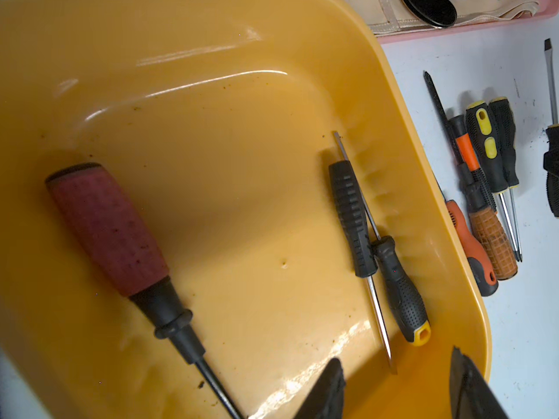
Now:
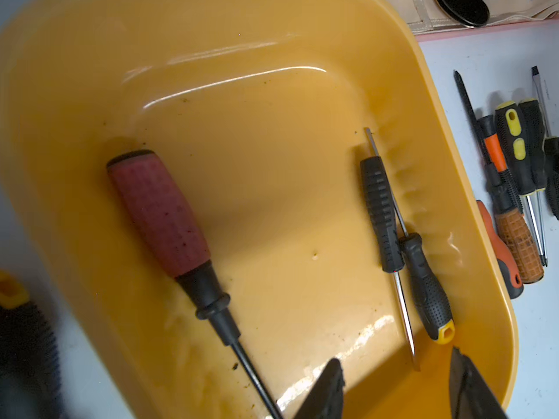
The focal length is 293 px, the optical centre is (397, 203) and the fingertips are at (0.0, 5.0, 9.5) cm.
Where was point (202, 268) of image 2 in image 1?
[160, 284]
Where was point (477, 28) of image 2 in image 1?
[445, 29]
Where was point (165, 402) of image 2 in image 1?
out of view
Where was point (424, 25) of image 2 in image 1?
[391, 26]
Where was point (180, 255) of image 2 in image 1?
[134, 272]
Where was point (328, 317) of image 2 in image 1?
[300, 327]
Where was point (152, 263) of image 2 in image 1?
[102, 282]
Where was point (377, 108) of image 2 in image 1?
[344, 111]
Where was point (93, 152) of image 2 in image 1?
[28, 167]
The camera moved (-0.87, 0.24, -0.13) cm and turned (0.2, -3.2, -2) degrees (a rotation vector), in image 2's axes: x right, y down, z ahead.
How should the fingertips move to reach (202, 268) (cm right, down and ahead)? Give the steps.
Same point in image 1: (160, 284)
Lens distortion: small
Corrected for the turn = (160, 284) rotated by (-0.2, 3.2, 2) degrees = (183, 274)
Disparity in x = 183 - 202 = -19 px
Pixels from centre = 183 - 397 = -214 px
Depth = (focal length * move right - pixels from centre * move ahead) / disparity = (293 * (-0.87) - (-214) * (-0.13)) / (-19) = (-254.91 - 27.82) / (-19) = -282.73 / (-19) = 14.9 cm
Right of the camera: about -9.9 cm
Down from the camera: about 3.1 cm
From the fingertips = (right, down, depth) - fingertips = (-9.9, 3.1, 14.9) - (0.0, 5.0, 9.5) = (-9.9, -1.9, 5.4) cm
Would closing now pinch that exact spot? no
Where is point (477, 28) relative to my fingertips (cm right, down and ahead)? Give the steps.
Same point in image 1: (445, 29)
Lens distortion: small
Corrected for the turn = (445, 29) rotated by (-0.2, 3.2, 2) degrees = (468, 30)
Disparity in x = 468 - 477 = -9 px, too small to triangulate
Depth: about 25.7 cm
Right of the camera: about 7.0 cm
Down from the camera: about -14.3 cm
From the fingertips = (right, down, depth) - fingertips = (7.0, -14.3, 25.7) - (0.0, 5.0, 9.5) = (7.0, -19.3, 16.2) cm
Would closing now pinch that exact spot? no
